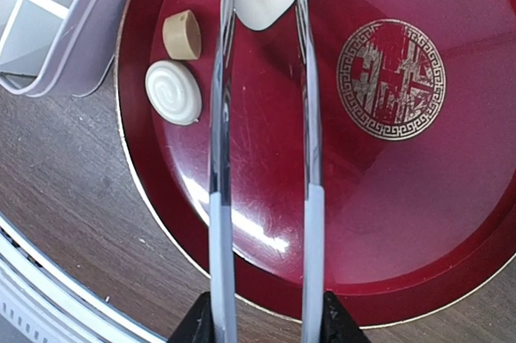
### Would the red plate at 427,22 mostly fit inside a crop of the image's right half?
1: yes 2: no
1

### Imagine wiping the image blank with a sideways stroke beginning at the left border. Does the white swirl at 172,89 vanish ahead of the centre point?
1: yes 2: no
1

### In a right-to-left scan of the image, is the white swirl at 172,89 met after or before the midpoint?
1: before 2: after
2

